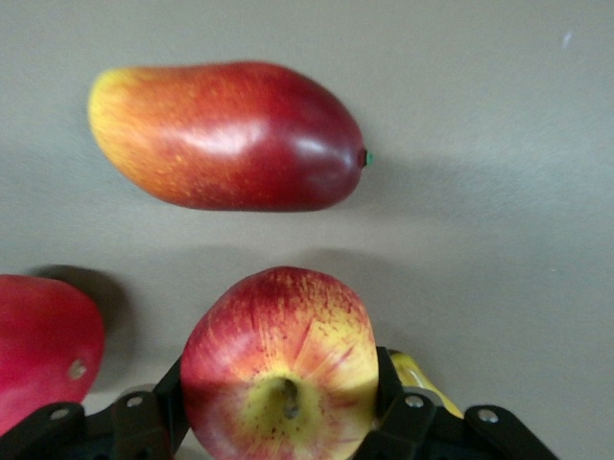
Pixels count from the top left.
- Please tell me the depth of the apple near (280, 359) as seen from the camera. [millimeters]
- about 113 mm
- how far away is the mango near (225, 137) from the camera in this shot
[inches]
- about 5.5 in
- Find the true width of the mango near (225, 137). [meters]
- about 0.059 m
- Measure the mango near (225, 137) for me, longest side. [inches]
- about 4.5 in
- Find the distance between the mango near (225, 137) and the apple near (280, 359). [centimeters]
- about 8.3 cm
